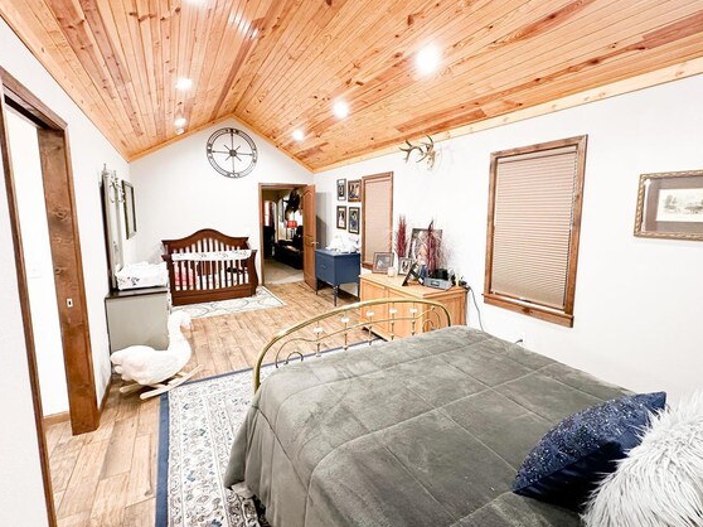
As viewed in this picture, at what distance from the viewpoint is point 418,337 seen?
89.2 inches

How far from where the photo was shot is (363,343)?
12.9ft

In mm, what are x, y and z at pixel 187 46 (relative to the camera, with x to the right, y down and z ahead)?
(-1255, -1662, 2517)

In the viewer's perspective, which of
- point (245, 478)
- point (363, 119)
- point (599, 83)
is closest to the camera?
point (245, 478)

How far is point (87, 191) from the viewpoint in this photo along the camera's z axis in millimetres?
2642

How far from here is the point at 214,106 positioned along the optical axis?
4.83 m

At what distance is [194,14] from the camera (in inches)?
83.5

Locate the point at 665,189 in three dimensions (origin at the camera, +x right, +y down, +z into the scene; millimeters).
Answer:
(1951, -461, 2059)

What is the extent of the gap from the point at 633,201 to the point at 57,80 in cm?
379

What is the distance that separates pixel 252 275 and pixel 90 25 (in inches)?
176

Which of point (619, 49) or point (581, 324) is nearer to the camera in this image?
point (619, 49)

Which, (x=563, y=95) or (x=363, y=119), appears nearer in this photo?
(x=563, y=95)

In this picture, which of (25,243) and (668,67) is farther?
(25,243)

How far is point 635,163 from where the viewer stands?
86.1 inches

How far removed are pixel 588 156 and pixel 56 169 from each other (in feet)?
11.9

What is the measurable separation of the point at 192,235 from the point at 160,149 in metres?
1.57

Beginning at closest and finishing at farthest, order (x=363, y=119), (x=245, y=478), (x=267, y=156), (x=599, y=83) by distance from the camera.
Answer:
(x=245, y=478) → (x=599, y=83) → (x=363, y=119) → (x=267, y=156)

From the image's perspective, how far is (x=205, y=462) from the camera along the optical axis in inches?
85.5

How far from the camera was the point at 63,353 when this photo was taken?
2.31 m

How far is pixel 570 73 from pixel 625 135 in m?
0.57

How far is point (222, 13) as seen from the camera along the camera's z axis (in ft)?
7.38

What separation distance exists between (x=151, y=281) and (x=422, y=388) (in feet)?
9.58

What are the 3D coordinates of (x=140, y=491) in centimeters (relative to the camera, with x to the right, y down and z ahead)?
(-118, 127, 195)
